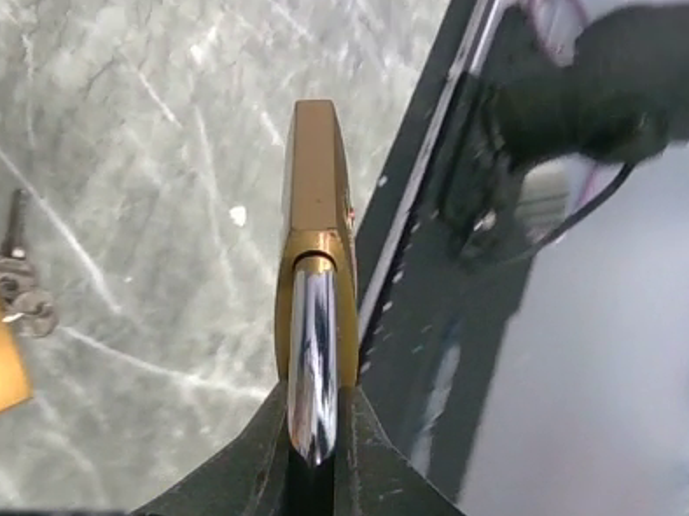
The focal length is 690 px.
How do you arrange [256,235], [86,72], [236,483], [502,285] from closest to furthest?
[236,483], [86,72], [256,235], [502,285]

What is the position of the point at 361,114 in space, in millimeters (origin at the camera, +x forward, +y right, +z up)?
(419, 10, 85)

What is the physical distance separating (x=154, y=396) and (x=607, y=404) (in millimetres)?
427

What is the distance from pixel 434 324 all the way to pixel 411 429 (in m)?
0.069

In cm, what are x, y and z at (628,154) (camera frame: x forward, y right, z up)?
(41.6, 17.1, 6.2)

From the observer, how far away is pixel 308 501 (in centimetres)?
8.9

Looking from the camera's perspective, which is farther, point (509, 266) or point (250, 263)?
point (509, 266)

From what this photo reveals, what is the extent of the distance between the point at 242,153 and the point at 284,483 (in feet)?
0.930

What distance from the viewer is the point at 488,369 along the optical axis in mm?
472

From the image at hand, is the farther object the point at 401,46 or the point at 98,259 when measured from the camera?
the point at 401,46

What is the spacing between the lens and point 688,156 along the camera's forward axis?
2.504ft

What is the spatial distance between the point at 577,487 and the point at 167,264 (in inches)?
15.66

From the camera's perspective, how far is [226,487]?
86 mm

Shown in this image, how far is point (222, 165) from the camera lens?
348mm

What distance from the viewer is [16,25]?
0.287 metres

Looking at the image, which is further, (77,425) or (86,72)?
(86,72)

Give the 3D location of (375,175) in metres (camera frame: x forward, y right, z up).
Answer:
(0.422, 0.019, 0.049)

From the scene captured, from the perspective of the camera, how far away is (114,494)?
0.950 ft

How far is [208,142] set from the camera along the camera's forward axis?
1.127 ft

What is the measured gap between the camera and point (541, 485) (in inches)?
19.93

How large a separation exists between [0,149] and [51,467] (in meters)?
0.129

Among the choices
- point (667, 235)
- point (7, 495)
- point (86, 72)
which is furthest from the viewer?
point (667, 235)

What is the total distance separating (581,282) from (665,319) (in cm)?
17.6
